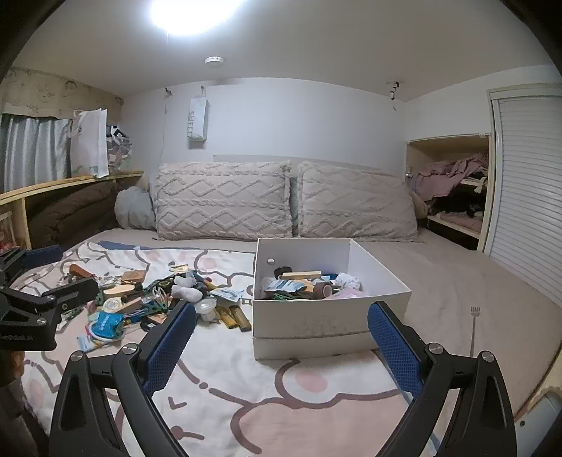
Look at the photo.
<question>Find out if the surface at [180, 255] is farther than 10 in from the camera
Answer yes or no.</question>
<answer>Yes.</answer>
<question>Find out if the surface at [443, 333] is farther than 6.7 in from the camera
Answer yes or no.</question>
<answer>Yes.</answer>
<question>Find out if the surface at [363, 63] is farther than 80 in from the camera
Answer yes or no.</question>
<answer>No.</answer>
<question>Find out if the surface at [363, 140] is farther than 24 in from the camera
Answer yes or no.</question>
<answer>Yes.</answer>
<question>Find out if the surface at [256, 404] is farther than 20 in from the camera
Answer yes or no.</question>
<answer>No.</answer>
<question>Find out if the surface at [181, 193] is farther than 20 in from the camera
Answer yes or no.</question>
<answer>Yes.</answer>
